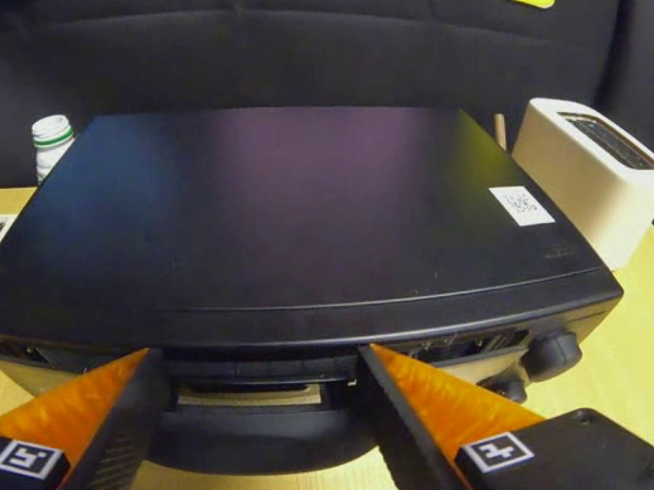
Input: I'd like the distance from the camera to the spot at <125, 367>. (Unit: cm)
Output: 13 centimeters.
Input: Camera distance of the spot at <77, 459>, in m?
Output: 0.07 meters.
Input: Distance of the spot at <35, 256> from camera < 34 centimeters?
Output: Yes.
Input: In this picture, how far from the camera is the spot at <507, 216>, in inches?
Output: 9 inches.
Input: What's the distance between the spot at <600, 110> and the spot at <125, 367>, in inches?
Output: 45 inches.
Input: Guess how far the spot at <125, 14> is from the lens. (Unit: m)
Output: 0.46 meters.
